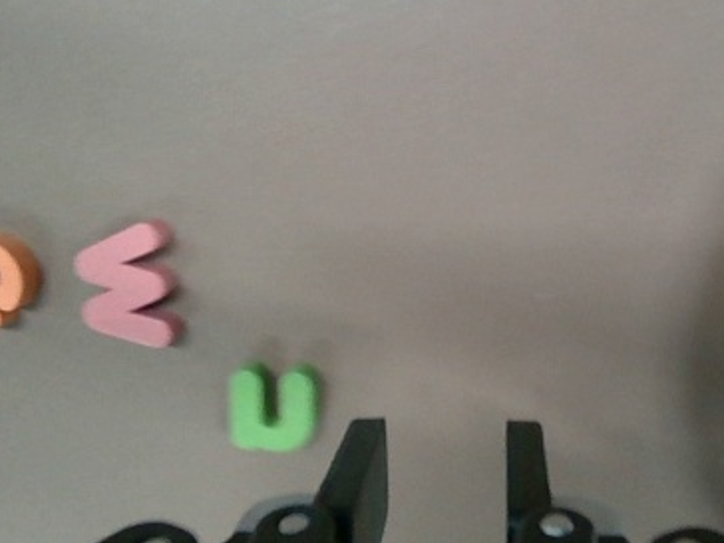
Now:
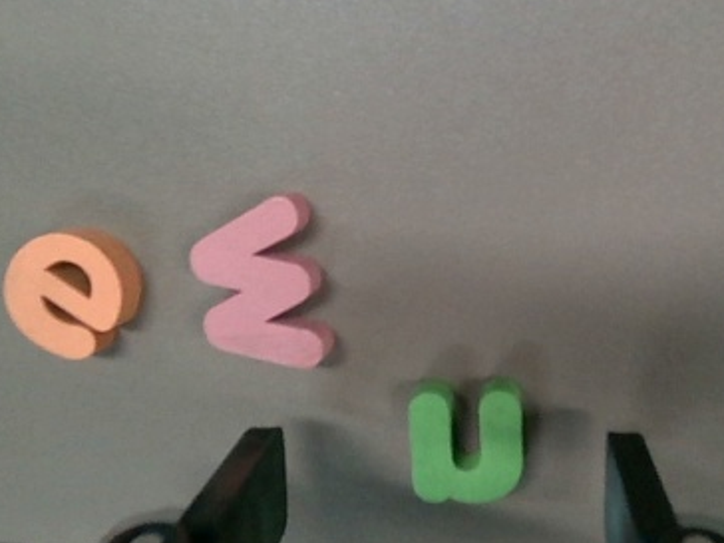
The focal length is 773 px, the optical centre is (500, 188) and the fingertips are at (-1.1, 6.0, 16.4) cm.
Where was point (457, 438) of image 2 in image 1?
[265, 404]
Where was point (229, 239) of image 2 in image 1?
[105, 251]
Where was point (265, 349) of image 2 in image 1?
[127, 331]
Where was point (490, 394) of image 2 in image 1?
[291, 374]
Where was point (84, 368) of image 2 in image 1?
out of view
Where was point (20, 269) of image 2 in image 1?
out of view
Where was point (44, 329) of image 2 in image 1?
out of view
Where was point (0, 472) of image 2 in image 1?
out of view
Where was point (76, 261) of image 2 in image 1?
out of view
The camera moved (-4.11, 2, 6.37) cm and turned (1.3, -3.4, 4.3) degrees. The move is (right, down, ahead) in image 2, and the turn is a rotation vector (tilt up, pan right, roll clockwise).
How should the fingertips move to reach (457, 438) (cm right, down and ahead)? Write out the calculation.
Match in image 1: (265, 404)
Lens distortion: small
Corrected for the turn = (265, 404) rotated by (-1.3, 3.4, -4.3) degrees = (330, 435)
Disparity in x = 330 - 457 = -127 px
Pixels from centre = 330 - 500 = -170 px
Depth = (focal length * move right - pixels from centre * move ahead) / disparity = (773 * (-4.11) - (-170) * 6.37) / (-127) = (-3177.03 - (-1082.9)) / (-127) = -2094.13 / (-127) = 16.5 cm
Right of the camera = (x - centre x) * depth / focal length = (457 - 500) * 16.5 / 773 = -0.9 cm
Down from the camera = (y - centre y) * depth / focal length = (438 - 188) * 16.5 / 773 = 5.3 cm
From the fingertips = (right, down, depth) - fingertips = (-0.9, 5.3, 16.5) - (-1.1, 6.0, 16.4) = (0.2, -0.7, 0.1) cm
If I closed now, would that point be between the fingertips? yes
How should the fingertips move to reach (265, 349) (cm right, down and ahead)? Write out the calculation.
Match in image 1: (127, 331)
Lens distortion: small
Corrected for the turn = (127, 331) rotated by (-1.3, 3.4, -4.3) degrees = (192, 371)
Disparity in x = 192 - 265 = -73 px
Pixels from centre = 192 - 500 = -308 px
Depth = (focal length * move right - pixels from centre * move ahead) / disparity = (773 * (-4.11) - (-308) * 6.37) / (-73) = (-3177.03 - (-1961.96)) / (-73) = -1215.07 / (-73) = 16.6 cm
Right of the camera = (x - centre x) * depth / focal length = (265 - 500) * 16.6 / 773 = -5.0 cm
Down from the camera = (y - centre y) * depth / focal length = (349 - 188) * 16.6 / 773 = 3.5 cm
From the fingertips = (right, down, depth) - fingertips = (-5.0, 3.5, 16.6) - (-1.1, 6.0, 16.4) = (-3.9, -2.5, 0.2) cm
If I closed now, would that point be between the fingertips? no
